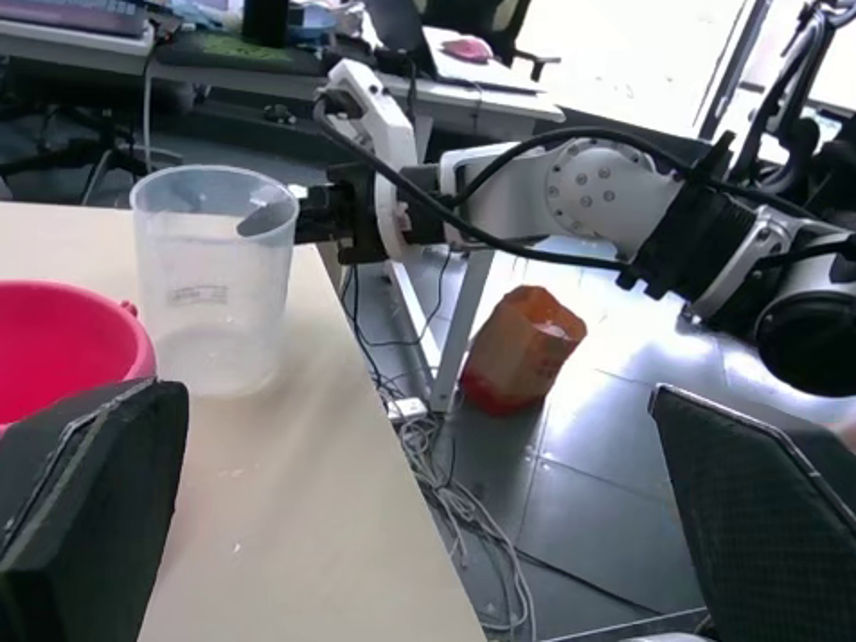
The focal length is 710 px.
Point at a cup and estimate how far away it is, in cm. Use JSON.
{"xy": [205, 294], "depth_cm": 38.3}
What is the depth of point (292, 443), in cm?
40.8
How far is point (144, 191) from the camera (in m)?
0.401
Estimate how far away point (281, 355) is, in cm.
45.3
